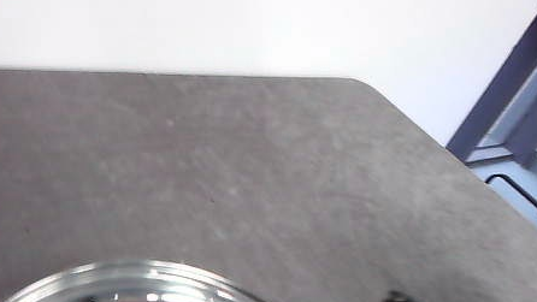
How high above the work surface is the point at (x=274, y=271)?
Its height is 0 millimeters.
